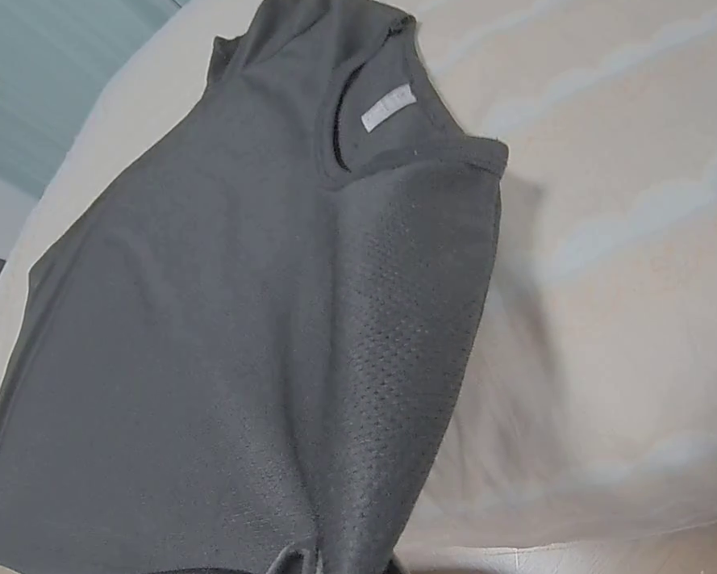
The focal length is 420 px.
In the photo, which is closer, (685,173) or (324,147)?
(685,173)

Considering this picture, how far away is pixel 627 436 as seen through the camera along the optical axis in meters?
0.112

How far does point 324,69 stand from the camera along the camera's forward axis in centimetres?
26.5

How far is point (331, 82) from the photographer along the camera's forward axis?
0.832 feet

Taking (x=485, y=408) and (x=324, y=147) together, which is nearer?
(x=485, y=408)

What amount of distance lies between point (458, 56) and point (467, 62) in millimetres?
12

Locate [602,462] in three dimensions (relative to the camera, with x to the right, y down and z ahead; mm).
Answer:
(79, 54, 116)

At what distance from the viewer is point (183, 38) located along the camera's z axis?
2.491 ft

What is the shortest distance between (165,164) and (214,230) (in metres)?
0.151

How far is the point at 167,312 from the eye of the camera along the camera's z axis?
226 mm

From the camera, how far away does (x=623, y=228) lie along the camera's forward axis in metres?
0.128

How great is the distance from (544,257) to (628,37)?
4.91 inches

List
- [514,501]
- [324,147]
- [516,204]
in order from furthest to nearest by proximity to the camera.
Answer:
[324,147]
[516,204]
[514,501]

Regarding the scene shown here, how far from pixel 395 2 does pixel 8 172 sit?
2.772 m

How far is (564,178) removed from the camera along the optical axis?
0.489 feet

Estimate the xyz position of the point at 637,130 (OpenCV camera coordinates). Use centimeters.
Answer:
(10.6, -6.1, 14.0)

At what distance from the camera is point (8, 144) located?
183.9 centimetres

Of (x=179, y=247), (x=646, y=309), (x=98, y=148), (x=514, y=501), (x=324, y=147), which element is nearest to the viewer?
(x=646, y=309)

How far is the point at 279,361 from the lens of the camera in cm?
17.7

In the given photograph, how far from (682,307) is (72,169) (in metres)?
1.069

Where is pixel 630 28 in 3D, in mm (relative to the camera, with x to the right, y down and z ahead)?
(129, -123, 163)

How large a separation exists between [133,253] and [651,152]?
316mm
